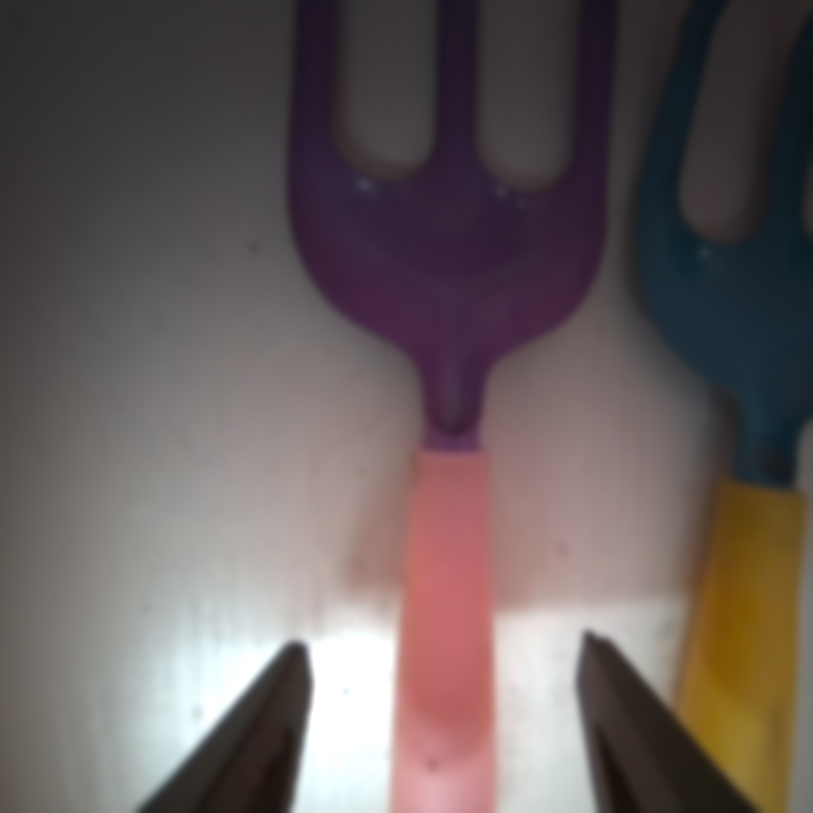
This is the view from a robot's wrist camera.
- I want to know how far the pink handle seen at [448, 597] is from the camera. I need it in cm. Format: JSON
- {"answer_cm": 9.1}
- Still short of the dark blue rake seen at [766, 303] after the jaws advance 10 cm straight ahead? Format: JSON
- {"answer": false}
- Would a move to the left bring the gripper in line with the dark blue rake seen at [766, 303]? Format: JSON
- {"answer": false}
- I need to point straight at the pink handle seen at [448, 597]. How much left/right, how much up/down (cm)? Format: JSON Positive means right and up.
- {"right_cm": -0.2, "up_cm": 1.5}
